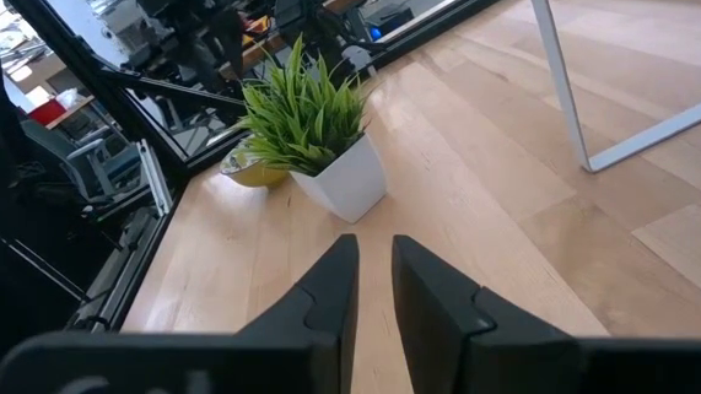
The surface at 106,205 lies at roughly 35.2in from the camera.
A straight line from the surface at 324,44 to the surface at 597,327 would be 23.1in long.
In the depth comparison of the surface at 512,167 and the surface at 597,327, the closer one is the surface at 597,327.
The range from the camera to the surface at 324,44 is 26.4in.
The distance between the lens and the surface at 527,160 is 13.2in.
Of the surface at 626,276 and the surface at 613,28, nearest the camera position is the surface at 626,276.
